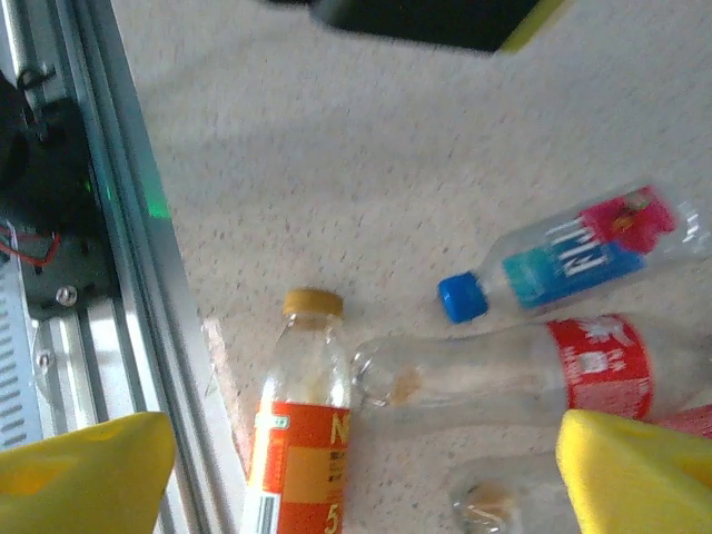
Q1. Say the depth of the point at [110, 96].
A) 749 millimeters B) 403 millimeters C) 1394 millimeters
A1. B

Q2. Say the depth of the rail at [138, 278].
A) 85 millimeters B) 699 millimeters C) 172 millimeters D) 346 millimeters
A2. D

Q3. Say the depth of the point at [243, 438].
A) 594 millimeters B) 214 millimeters C) 301 millimeters D) 423 millimeters
A3. C

Q4. Say the depth of the point at [184, 289].
A) 951 millimeters B) 1598 millimeters C) 336 millimeters D) 566 millimeters
A4. C

